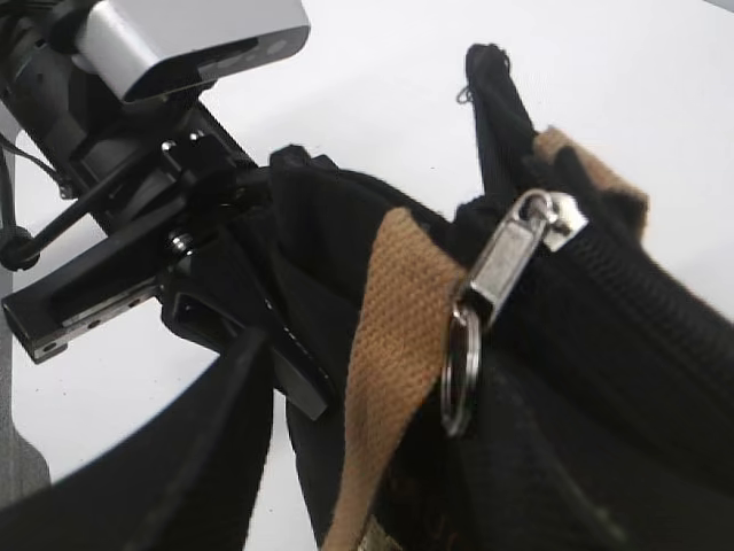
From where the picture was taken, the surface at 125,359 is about 38.0 cm away.
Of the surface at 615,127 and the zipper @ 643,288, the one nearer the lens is the zipper @ 643,288.
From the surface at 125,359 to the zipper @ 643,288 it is 35.3 cm.
